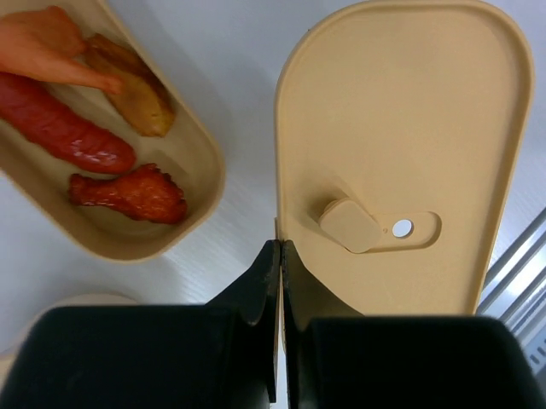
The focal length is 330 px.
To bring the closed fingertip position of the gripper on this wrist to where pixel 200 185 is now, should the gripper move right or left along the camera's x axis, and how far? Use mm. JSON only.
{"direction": "left", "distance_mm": 55}

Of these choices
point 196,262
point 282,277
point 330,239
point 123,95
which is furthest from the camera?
point 196,262

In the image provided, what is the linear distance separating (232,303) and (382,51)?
0.10m

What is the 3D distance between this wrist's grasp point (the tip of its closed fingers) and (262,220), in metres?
0.10

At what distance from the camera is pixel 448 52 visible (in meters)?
0.12

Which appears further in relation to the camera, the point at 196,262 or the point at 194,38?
the point at 196,262

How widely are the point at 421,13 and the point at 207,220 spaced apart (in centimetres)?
18.2

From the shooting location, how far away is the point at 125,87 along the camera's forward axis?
0.641ft

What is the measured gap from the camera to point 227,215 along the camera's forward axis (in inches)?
9.73

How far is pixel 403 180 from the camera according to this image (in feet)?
0.47

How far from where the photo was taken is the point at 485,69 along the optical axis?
0.12 m

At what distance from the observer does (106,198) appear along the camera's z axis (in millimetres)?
207

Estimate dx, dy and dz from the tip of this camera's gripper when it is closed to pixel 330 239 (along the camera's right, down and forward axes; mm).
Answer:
(23, -4, 0)

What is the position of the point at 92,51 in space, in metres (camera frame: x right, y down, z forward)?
(-0.107, -0.089, 0.190)

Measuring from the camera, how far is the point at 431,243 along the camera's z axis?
157 mm

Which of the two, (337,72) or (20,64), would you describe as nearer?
(337,72)

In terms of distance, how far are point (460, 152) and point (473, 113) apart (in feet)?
0.05

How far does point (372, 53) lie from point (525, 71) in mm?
60

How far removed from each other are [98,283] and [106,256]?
0.06m

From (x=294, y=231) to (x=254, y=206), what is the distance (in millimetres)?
108

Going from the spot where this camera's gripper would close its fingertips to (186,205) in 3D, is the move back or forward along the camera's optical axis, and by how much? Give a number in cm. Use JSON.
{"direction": "forward", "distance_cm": 7.2}

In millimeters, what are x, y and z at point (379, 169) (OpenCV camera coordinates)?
(43, -15, 139)

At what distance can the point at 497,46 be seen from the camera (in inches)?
4.81

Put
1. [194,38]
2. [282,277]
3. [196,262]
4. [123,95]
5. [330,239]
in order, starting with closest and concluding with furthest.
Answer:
[282,277] → [330,239] → [123,95] → [194,38] → [196,262]

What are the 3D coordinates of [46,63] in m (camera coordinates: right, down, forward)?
(-0.117, -0.072, 0.167)

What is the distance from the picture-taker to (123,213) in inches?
8.52
